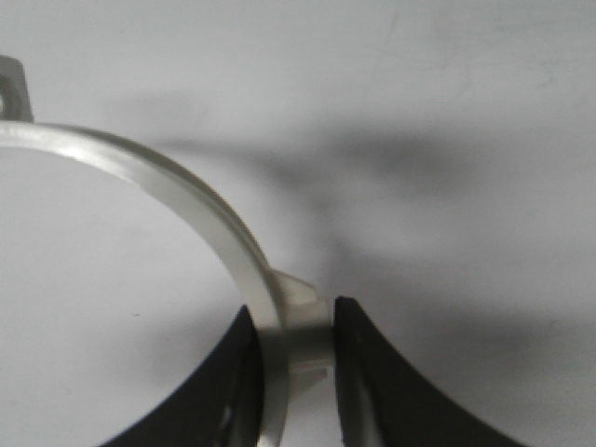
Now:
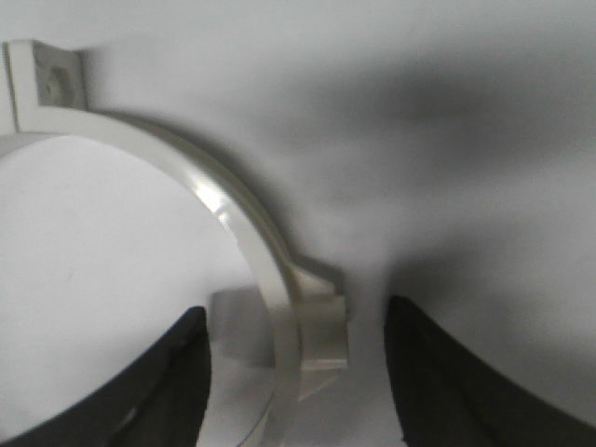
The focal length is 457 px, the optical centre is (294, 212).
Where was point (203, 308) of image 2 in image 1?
on the gripper
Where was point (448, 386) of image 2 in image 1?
on the gripper
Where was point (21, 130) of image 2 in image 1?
out of view
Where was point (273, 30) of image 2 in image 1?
[109, 112]
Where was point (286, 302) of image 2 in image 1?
moved
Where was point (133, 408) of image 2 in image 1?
on the gripper
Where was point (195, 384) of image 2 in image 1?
on the gripper
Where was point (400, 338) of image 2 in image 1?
on the gripper
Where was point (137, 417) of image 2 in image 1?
on the gripper
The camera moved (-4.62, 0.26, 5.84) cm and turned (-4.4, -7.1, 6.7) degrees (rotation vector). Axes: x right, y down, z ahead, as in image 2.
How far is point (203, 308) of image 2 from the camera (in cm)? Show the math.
In image 1: it moves with the camera, so can't triangulate
Depth ≈ 11.1 cm
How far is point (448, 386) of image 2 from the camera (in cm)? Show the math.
In image 1: it moves with the camera, so can't triangulate
Depth ≈ 7.6 cm
